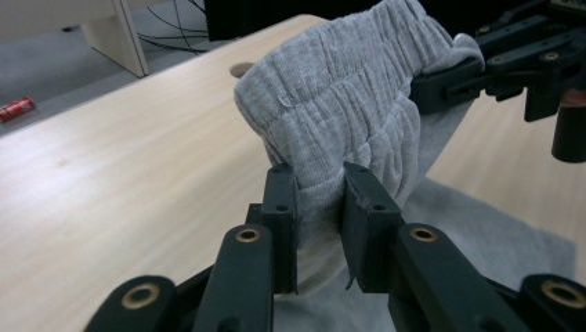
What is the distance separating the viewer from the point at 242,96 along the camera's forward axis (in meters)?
0.121

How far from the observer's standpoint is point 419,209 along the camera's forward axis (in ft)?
0.881

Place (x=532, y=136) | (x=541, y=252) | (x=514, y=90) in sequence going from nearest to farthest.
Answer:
(x=514, y=90)
(x=541, y=252)
(x=532, y=136)

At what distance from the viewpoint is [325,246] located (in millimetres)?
123

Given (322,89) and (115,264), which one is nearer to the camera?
(322,89)

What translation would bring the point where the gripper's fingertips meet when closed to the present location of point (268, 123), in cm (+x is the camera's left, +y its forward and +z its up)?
(1.9, 0.5, 2.4)

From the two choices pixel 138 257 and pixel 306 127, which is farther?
pixel 138 257

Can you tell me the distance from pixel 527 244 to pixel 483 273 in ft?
0.191

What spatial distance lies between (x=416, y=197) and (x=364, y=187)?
0.211 metres

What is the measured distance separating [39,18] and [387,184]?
4.903 ft

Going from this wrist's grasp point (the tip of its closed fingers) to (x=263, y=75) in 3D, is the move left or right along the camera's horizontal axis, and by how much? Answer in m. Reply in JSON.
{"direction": "left", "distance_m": 0.021}

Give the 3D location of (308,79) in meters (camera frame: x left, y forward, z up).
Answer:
(-0.006, 0.120, 0.035)

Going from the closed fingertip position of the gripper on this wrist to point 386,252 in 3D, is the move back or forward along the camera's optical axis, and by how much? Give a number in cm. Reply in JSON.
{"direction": "back", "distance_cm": 3.6}

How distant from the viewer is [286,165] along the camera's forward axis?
11.3 cm

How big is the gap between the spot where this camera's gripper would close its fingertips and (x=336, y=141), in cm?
2.1

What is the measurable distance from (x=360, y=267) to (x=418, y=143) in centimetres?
10.9

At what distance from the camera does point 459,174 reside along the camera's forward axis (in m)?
0.305

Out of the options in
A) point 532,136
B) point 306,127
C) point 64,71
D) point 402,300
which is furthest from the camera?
point 64,71

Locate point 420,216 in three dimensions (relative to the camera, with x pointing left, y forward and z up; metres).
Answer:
(-0.113, 0.264, -0.044)

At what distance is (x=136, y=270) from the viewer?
0.222 m

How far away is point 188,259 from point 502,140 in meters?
0.363

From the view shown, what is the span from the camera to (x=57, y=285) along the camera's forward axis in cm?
21.1

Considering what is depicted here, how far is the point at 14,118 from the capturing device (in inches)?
49.76

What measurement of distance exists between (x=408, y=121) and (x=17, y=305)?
0.277 m

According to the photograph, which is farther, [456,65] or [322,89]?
[456,65]

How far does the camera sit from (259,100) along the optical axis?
0.385 feet

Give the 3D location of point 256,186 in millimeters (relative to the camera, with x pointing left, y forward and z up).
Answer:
(35, 286, -19)
